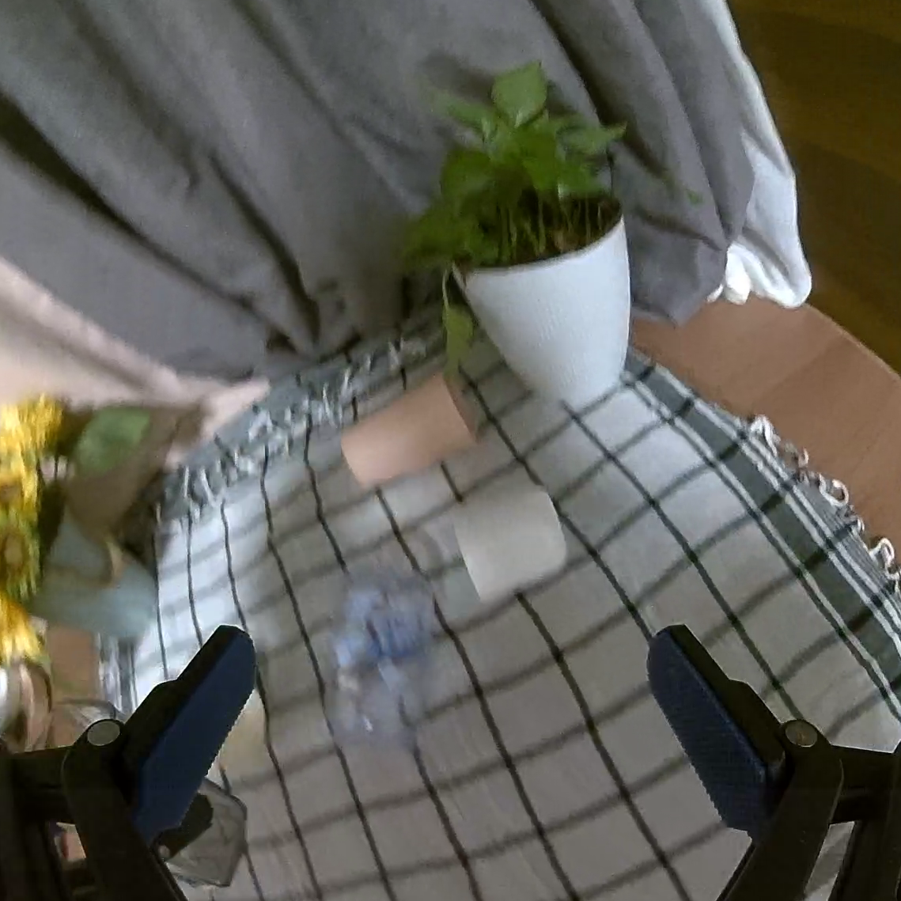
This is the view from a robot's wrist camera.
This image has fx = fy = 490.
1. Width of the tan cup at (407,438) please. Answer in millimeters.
roughly 63 millimeters
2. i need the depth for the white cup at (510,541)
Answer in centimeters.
Approximately 30.5 centimeters.
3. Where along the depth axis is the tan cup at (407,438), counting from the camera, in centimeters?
The tan cup at (407,438) sits about 39.8 centimeters away.
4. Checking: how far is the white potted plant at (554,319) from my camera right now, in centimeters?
Looks like 33.3 centimeters.
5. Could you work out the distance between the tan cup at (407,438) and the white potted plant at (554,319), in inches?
Somewhere around 6.0 inches.
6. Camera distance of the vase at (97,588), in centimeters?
Looks like 39.7 centimeters.
